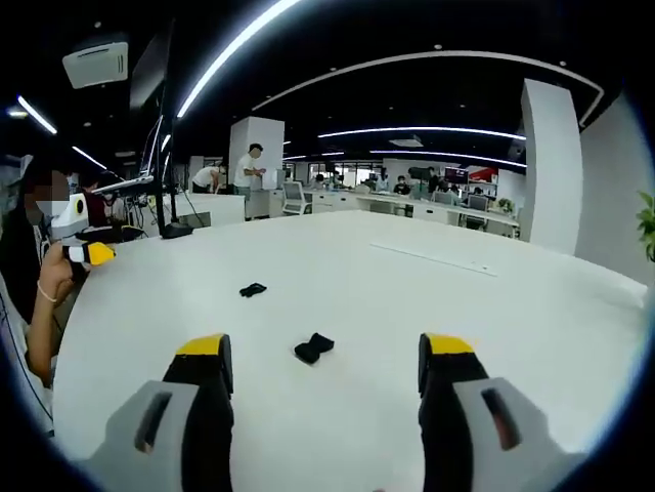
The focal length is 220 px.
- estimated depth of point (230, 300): 23 cm
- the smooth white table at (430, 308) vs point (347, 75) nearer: the smooth white table at (430, 308)
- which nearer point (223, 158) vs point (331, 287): point (331, 287)
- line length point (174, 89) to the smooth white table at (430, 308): 473 cm
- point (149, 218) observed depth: 137 cm
